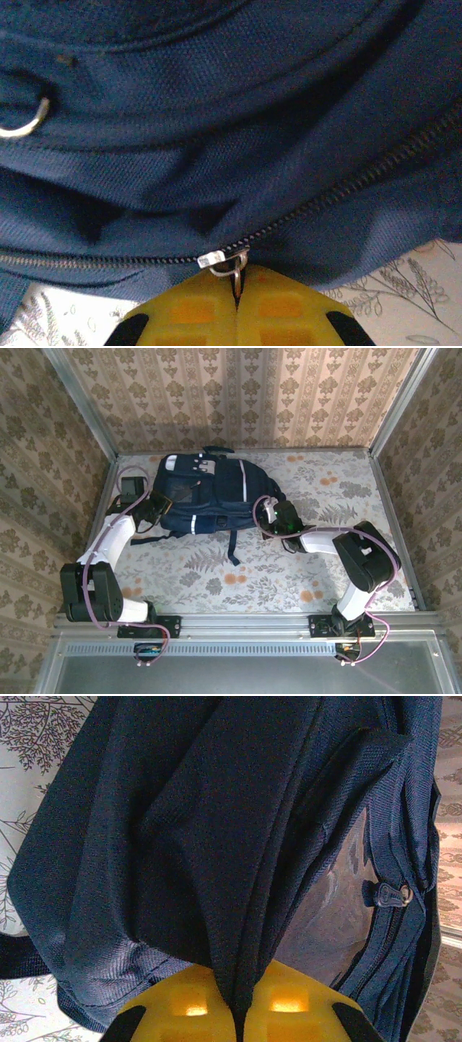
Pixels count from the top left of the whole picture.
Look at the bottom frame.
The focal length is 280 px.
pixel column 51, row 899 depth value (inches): 5.1
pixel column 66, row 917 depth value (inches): 5.0
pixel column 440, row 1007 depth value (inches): 28.8
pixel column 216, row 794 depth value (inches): 4.0
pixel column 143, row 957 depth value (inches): 4.4
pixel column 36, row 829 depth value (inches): 5.4
